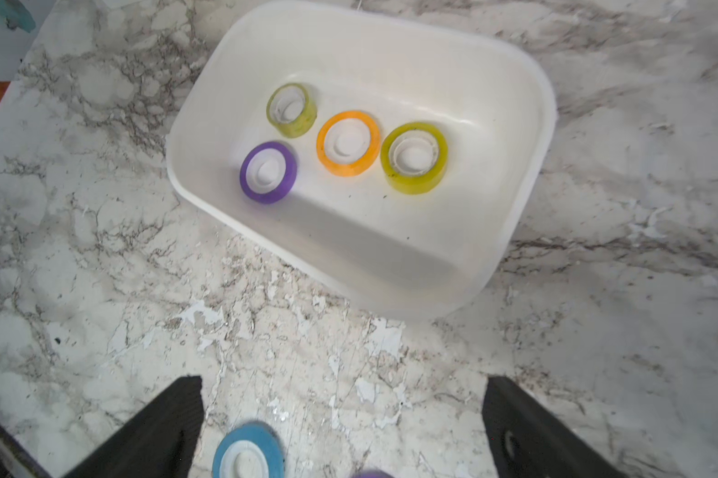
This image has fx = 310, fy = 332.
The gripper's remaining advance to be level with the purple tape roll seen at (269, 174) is 204 millimetres.
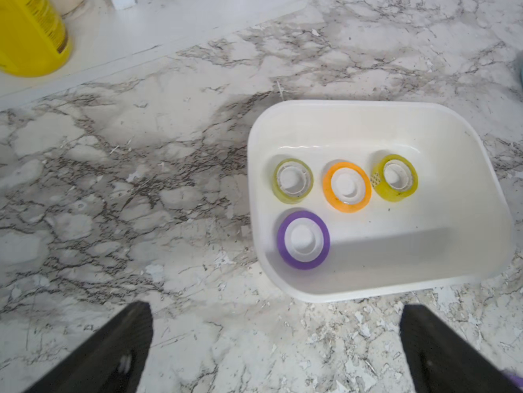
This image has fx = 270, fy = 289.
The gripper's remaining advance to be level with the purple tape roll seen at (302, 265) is 125 millimetres.
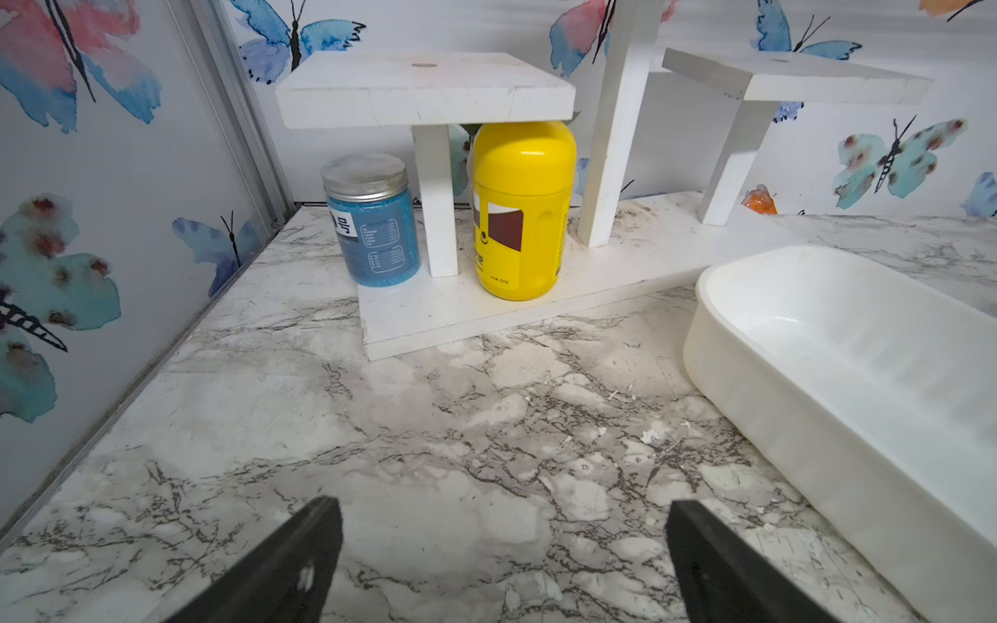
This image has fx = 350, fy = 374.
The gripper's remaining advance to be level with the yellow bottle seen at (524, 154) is 171 millimetres.
